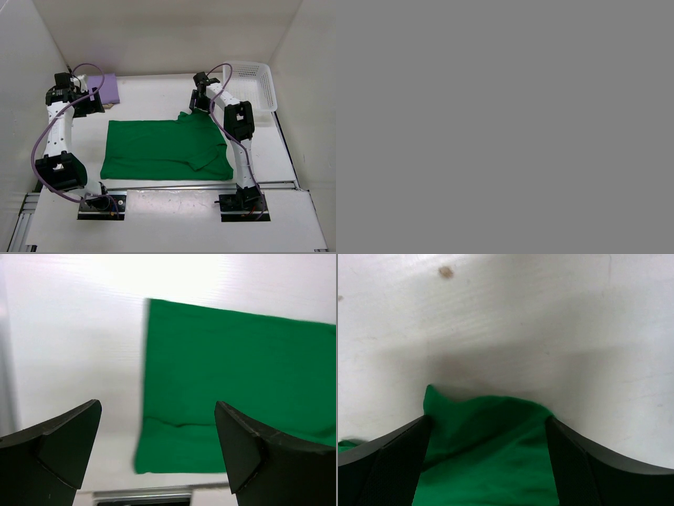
Q: Check whether the green t-shirt @ (485, 473) sits less than 2 centimetres away from the jaw tips.
A: No
